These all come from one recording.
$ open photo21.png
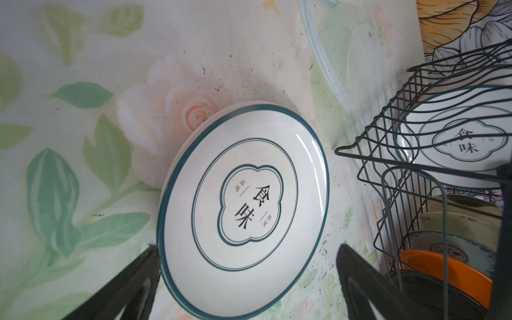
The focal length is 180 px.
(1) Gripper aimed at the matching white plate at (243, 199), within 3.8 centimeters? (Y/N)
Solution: Y.
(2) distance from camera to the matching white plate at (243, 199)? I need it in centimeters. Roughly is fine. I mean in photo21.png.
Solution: Approximately 16 centimeters.
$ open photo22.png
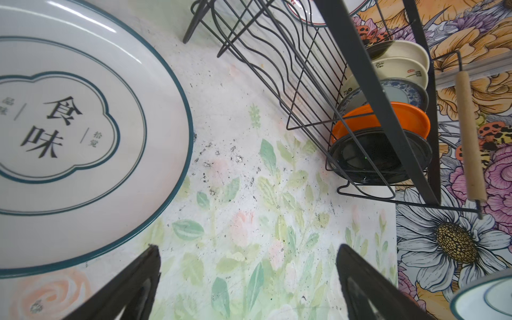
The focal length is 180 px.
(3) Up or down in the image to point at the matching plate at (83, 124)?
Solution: Needs to go up.
